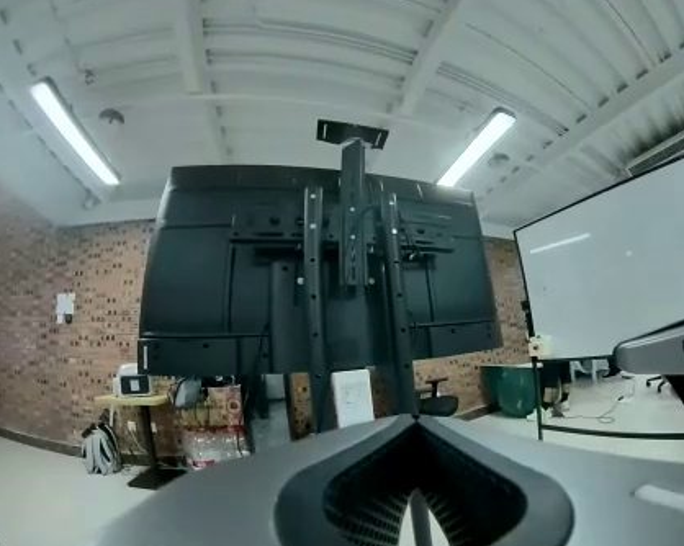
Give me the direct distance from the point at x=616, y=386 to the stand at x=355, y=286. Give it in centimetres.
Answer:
386.5 centimetres
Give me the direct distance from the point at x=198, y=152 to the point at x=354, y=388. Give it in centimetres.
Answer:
247.1 centimetres
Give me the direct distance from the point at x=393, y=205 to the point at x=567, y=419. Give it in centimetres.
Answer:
275.1 centimetres
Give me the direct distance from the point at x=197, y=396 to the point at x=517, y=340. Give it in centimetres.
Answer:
368.5 centimetres
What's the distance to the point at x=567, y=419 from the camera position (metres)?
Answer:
1.532 metres
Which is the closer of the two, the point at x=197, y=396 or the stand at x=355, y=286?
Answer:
the stand at x=355, y=286
